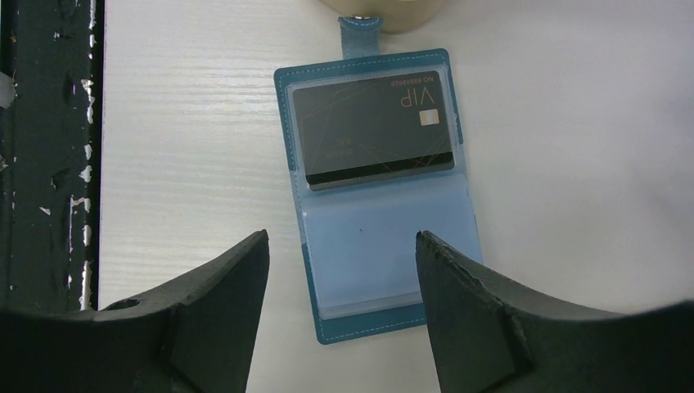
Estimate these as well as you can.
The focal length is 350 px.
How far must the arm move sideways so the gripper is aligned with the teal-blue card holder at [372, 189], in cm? right 1.7
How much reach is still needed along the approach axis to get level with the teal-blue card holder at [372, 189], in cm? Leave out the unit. 4.8
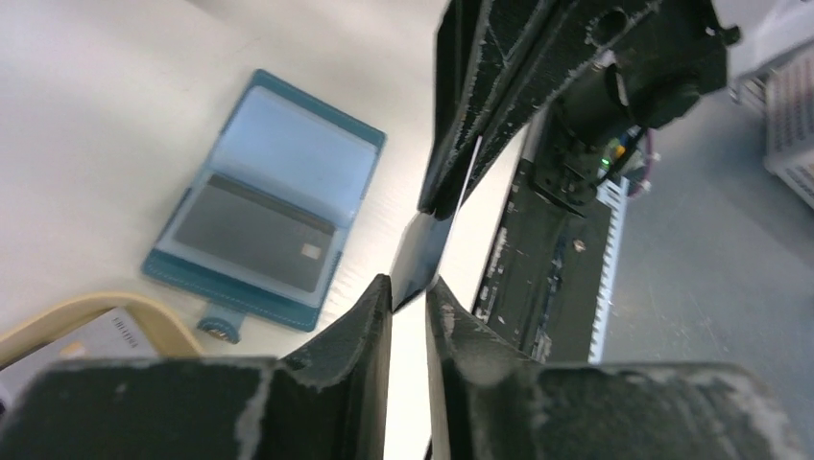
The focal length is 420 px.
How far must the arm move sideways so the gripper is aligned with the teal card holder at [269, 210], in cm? left 8.9
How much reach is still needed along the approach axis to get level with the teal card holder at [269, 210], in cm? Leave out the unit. 9.8
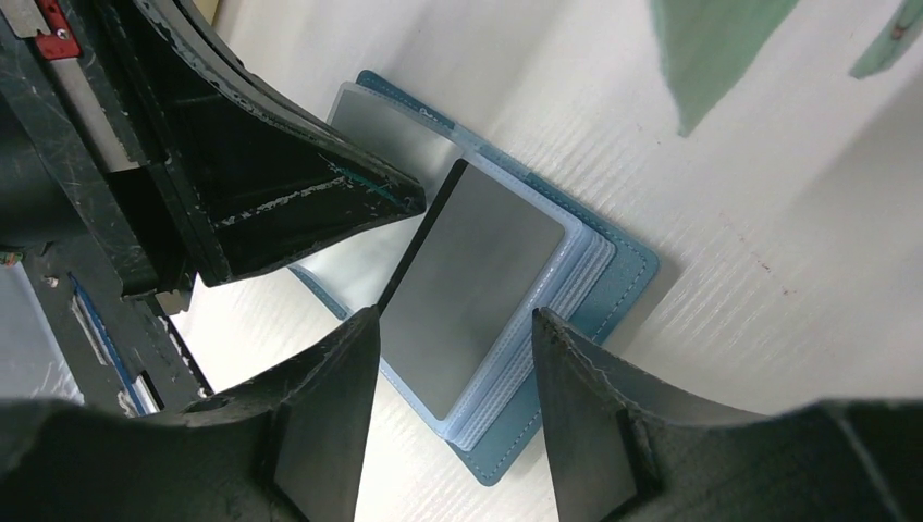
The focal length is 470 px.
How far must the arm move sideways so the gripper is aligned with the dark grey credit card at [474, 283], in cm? right 0.7
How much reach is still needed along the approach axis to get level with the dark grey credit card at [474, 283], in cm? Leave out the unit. 2.5
